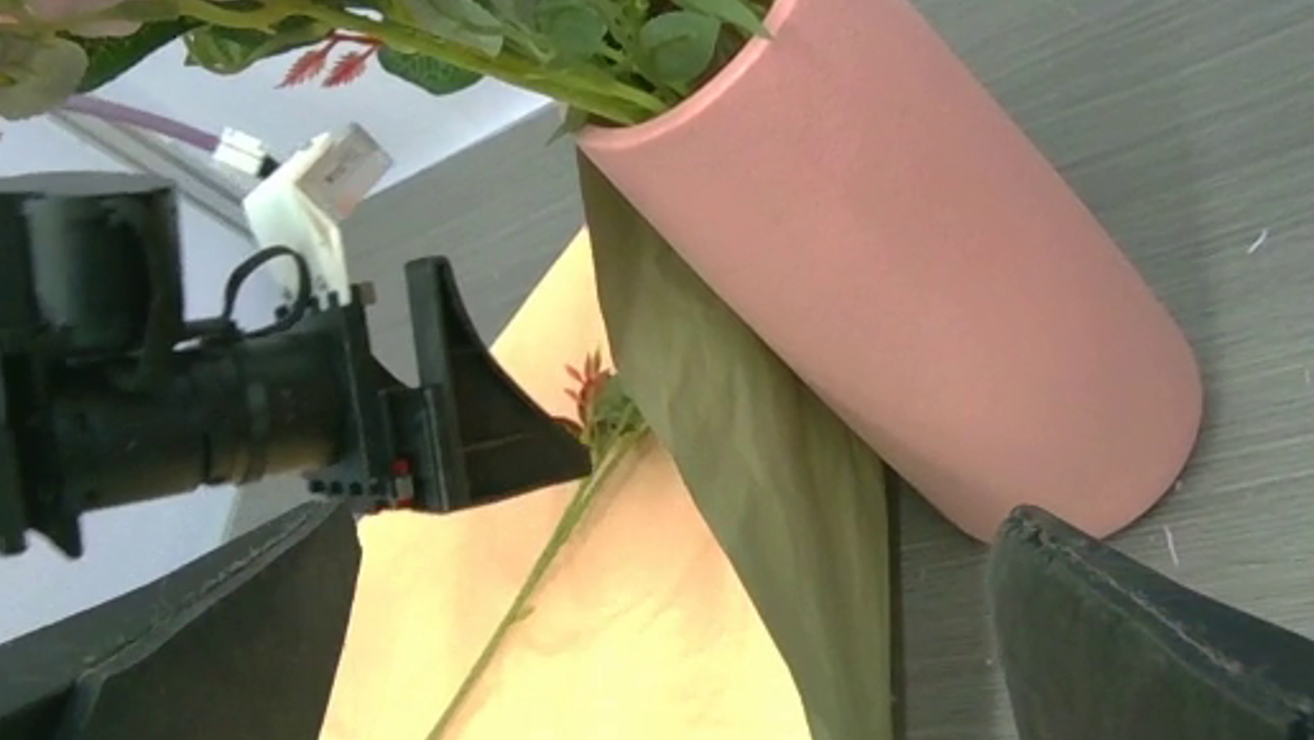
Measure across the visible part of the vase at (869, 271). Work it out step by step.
Actual size: about 10.1 cm
Edges: (779, 357), (1020, 129)
Apparent size = sqrt((1020 - 779)^2 + (357 - 129)^2) = 332 px
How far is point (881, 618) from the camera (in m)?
0.439
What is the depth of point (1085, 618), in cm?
11.5
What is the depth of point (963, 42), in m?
0.623
